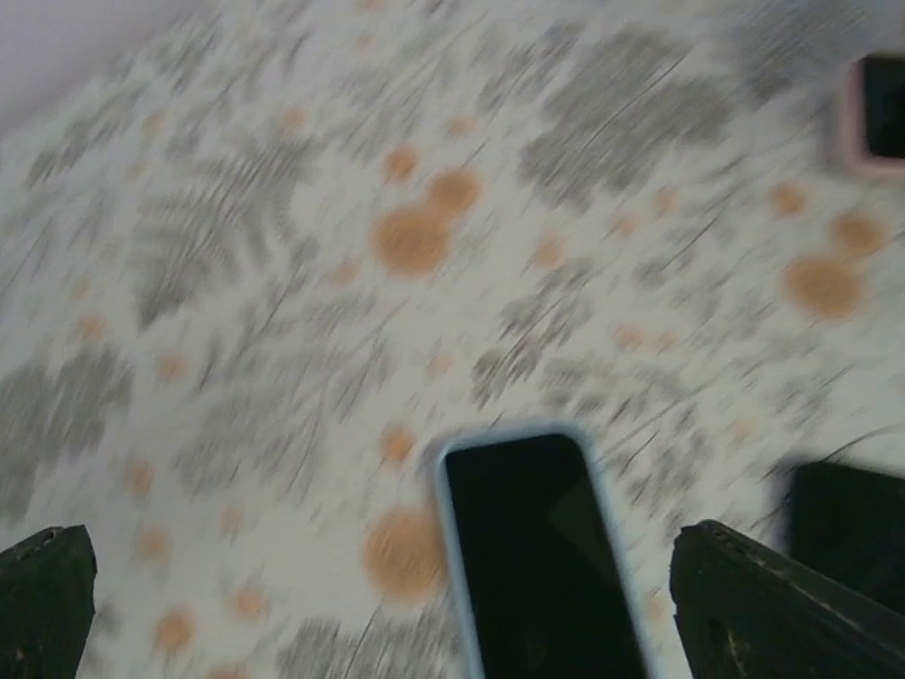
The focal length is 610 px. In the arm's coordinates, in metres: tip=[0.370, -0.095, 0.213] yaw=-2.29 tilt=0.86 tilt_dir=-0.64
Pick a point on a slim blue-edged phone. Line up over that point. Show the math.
Slim blue-edged phone: at (547, 618)
Spot straight below the gripper: (425, 593)
Offset right in the image ≈ 0.053 m
Offset up in the image ≈ -0.011 m
Image right, in the arm's axes = (cos(yaw), sin(yaw)) = (cos(-2.29), sin(-2.29)) = (-0.659, -0.752)
Image up, in the arm's axes = (-sin(yaw), cos(yaw)) = (0.752, -0.659)
Move = offset right × image right + offset up × image up = 0.053 × (-0.659, -0.752) + (-0.011) × (0.752, -0.659) = (-0.043, -0.033) m
Target = tip + move = (0.370, -0.095) + (-0.043, -0.033) = (0.327, -0.128) m
Distance to move = √((-0.043)² + (-0.033)²) = 0.054 m
Lined up before moving (within 0.02 m)? 0.054 ≥ 0.02, so no
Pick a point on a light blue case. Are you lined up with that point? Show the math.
Light blue case: at (473, 439)
Spot straight below the gripper: (425, 593)
Offset right in the image ≈ 0.027 m
Offset up in the image ≈ 0.069 m
Image right, in the arm's axes = (cos(yaw), sin(yaw)) = (cos(-2.29), sin(-2.29)) = (-0.659, -0.752)
Image up, in the arm's axes = (-sin(yaw), cos(yaw)) = (0.752, -0.659)
Move = offset right × image right + offset up × image up = 0.027 × (-0.659, -0.752) + 0.069 × (0.752, -0.659) = (0.034, -0.066) m
Target = tip + move = (0.370, -0.095) + (0.034, -0.066) = (0.404, -0.161) m
Distance to move = √(0.034² + (-0.066)²) = 0.074 m
Lined up (within 0.02 m)? 0.074 ≥ 0.02, so no
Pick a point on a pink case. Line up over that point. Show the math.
Pink case: at (876, 169)
Spot straight below the gripper: (425, 593)
Offset right in the image ≈ 0.266 m
Offset up in the image ≈ 0.220 m
Image right, in the arm's axes = (cos(yaw), sin(yaw)) = (cos(-2.29), sin(-2.29)) = (-0.659, -0.752)
Image up, in the arm's axes = (-sin(yaw), cos(yaw)) = (0.752, -0.659)
Move = offset right × image right + offset up × image up = 0.266 × (-0.659, -0.752) + 0.220 × (0.752, -0.659) = (-0.010, -0.345) m
Target = tip + move = (0.370, -0.095) + (-0.010, -0.345) = (0.360, -0.440) m
Distance to move = √((-0.010)² + (-0.345)²) = 0.345 m
Lined up before moving (within 0.02 m)? 0.345 ≥ 0.02, so no
